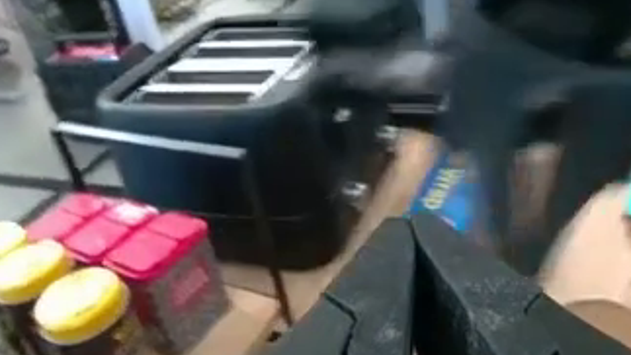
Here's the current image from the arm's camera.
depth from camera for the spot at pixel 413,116 Maybe 782 millimetres.
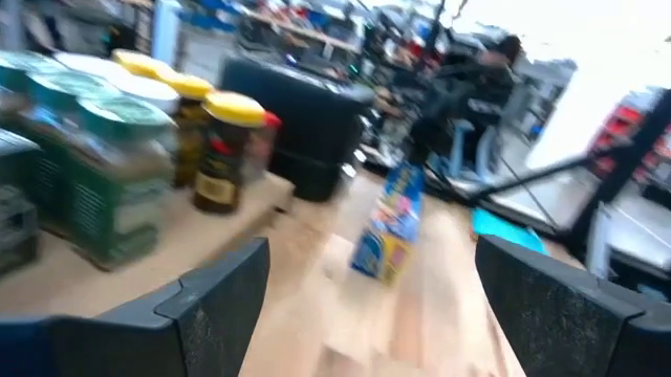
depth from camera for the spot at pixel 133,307 Maybe 62 millimetres.
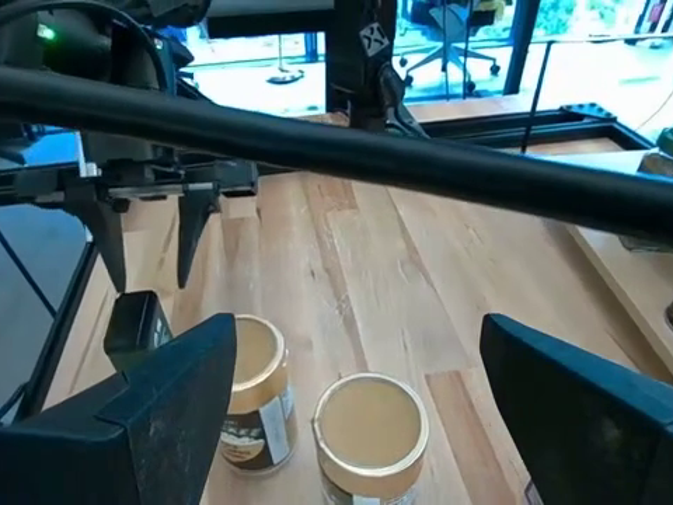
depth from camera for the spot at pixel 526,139 Maybe 668 millimetres.
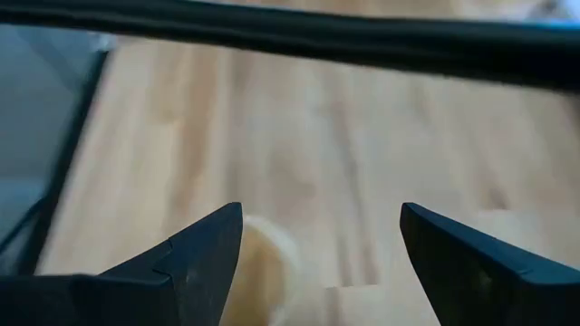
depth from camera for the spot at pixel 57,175 Maybe 279 millimetres.
